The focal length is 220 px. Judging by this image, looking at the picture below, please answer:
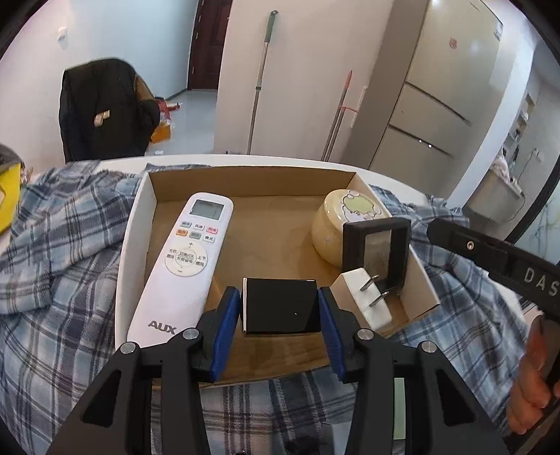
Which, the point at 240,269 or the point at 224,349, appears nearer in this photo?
the point at 224,349

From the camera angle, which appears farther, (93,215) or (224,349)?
(93,215)

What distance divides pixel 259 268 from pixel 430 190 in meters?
1.392

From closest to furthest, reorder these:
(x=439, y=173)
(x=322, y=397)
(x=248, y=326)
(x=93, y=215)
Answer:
(x=248, y=326) < (x=322, y=397) < (x=93, y=215) < (x=439, y=173)

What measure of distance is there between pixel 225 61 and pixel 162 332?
4.830 ft

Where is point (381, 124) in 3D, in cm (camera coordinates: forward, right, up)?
(98.1, 53.3, 54.9)

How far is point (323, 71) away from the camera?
3.604ft

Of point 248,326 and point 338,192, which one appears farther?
point 338,192

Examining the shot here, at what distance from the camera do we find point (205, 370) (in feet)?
0.193

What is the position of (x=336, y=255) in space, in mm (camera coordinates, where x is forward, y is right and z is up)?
(186, 49, -24)

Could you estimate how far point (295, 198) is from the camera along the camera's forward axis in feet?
0.833

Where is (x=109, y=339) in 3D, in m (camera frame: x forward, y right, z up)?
(0.109, -0.126, -0.081)

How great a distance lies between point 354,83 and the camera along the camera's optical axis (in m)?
1.142

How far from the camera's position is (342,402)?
11.6cm

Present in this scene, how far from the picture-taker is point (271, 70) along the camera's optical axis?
1.105 meters

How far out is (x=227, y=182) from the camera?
0.218m

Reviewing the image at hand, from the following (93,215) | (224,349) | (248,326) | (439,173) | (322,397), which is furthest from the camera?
(439,173)

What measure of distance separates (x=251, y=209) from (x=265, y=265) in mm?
68

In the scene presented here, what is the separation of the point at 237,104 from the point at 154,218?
1333 millimetres

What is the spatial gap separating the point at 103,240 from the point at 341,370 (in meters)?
0.218

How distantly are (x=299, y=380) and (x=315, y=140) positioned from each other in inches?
59.65

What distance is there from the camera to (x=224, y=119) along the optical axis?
132.9cm

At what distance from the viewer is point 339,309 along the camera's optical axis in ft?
0.296
